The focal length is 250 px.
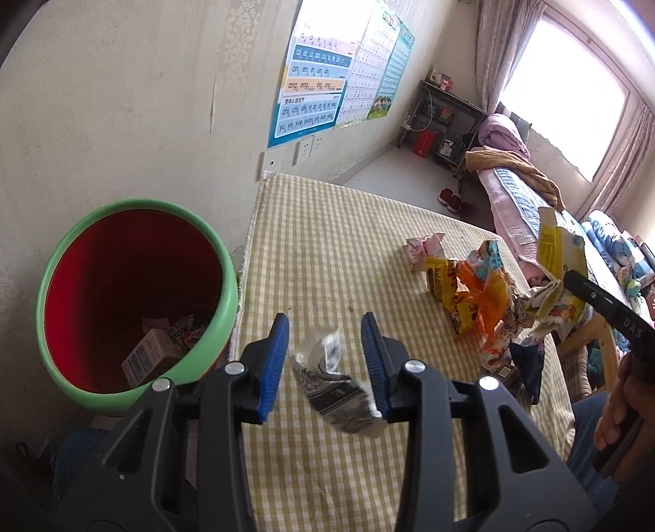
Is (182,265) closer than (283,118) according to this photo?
Yes

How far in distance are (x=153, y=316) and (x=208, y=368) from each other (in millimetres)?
292

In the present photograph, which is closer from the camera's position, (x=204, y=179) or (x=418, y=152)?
(x=204, y=179)

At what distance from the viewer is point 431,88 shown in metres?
1.87

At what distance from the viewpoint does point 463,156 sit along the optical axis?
2036 millimetres

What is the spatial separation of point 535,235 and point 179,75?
0.89 metres

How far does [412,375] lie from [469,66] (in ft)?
9.44

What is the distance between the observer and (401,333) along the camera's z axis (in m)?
0.26

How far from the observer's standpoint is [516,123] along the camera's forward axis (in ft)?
5.66

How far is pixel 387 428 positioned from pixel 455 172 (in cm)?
255.5

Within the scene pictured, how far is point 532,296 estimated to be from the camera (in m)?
0.24

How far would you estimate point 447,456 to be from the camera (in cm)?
3.9

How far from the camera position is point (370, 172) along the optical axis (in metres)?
1.60

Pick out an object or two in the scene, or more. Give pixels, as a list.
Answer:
- green bin (221, 295)

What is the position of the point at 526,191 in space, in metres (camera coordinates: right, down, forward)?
(0.938, -0.307, 0.876)

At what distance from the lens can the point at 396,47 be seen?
890 millimetres

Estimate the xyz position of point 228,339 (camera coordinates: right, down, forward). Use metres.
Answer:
(-0.086, 0.073, 0.202)

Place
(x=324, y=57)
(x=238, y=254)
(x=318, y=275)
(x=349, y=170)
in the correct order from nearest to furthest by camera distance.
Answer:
(x=318, y=275) < (x=324, y=57) < (x=238, y=254) < (x=349, y=170)
